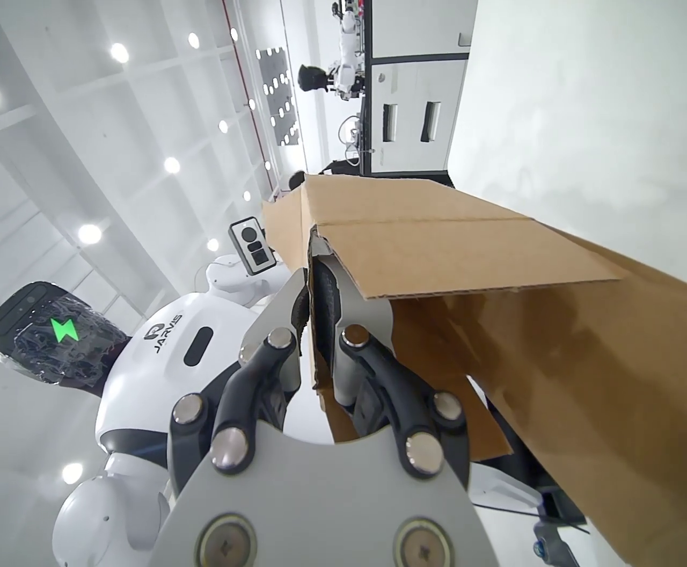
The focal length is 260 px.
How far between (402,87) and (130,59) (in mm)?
4855

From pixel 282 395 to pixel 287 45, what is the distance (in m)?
7.095

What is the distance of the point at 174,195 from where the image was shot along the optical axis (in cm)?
410.7

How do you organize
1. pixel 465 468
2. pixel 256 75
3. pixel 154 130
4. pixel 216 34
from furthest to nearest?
1. pixel 256 75
2. pixel 216 34
3. pixel 154 130
4. pixel 465 468

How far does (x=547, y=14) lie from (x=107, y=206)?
13.631 ft

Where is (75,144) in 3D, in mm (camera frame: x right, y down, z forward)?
(-2952, -1502, 2757)

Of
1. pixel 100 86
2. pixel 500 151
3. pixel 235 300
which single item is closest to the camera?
pixel 500 151

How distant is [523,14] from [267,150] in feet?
23.515

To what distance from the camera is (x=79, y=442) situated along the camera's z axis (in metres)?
2.620

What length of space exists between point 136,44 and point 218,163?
2094 mm

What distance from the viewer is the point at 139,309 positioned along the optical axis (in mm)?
3437

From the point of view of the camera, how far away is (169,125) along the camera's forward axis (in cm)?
409.0

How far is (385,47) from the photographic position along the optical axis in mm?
683

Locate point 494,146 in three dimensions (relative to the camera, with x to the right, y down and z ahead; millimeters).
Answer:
(258, -205, 393)

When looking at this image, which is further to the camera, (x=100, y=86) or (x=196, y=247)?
(x=196, y=247)

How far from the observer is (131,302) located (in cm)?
333.8

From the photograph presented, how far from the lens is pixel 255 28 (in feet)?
16.992

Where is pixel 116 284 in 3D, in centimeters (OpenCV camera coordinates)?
(-272.3, 11.8, 316.8)

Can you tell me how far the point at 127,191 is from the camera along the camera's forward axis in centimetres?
335.9

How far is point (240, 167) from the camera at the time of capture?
5.704m

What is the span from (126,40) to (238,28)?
2800 mm

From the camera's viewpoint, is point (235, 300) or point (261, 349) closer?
point (261, 349)

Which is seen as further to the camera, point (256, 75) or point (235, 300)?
point (256, 75)
